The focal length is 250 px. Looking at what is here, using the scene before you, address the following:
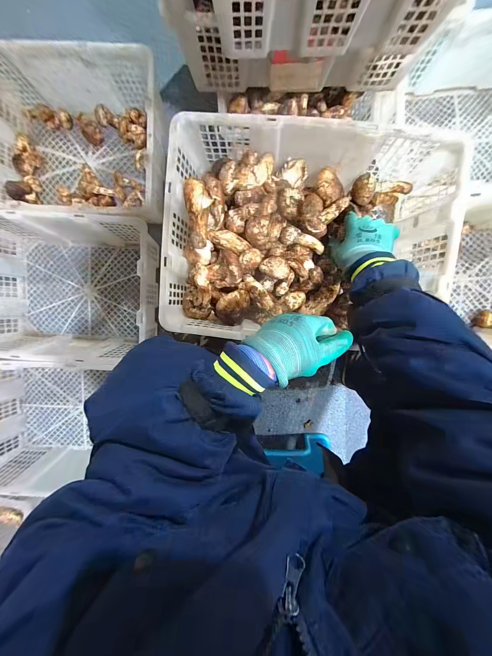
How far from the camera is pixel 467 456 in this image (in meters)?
0.196

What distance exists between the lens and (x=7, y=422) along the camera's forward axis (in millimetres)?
740

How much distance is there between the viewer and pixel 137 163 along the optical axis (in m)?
0.682

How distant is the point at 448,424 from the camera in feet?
0.703

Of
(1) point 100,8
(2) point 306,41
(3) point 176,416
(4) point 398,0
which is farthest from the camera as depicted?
(1) point 100,8

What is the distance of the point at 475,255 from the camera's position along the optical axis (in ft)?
2.309

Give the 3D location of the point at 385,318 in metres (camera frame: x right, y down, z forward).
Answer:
(0.189, -0.013, 0.343)

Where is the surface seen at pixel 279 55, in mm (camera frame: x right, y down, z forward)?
(59, -481, 445)

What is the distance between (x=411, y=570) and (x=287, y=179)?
53.8cm

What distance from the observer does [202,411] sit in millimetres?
251

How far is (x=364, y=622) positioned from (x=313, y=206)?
1.498ft

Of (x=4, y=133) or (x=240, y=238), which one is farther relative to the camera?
(x=4, y=133)

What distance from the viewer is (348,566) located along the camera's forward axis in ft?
0.579

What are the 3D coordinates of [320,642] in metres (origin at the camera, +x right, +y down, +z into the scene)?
(0.038, 0.162, 0.130)

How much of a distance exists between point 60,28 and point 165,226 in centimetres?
88.4

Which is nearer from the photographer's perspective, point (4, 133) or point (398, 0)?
point (398, 0)

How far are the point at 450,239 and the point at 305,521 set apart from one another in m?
0.458

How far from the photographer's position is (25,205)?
23.23 inches

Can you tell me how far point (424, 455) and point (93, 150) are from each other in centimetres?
96.5

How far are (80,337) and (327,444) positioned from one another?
0.821m

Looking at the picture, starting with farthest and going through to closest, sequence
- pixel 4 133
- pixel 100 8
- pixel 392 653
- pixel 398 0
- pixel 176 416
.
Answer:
pixel 100 8, pixel 4 133, pixel 398 0, pixel 176 416, pixel 392 653

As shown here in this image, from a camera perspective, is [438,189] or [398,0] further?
[438,189]

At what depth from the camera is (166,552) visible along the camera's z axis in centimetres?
16.8
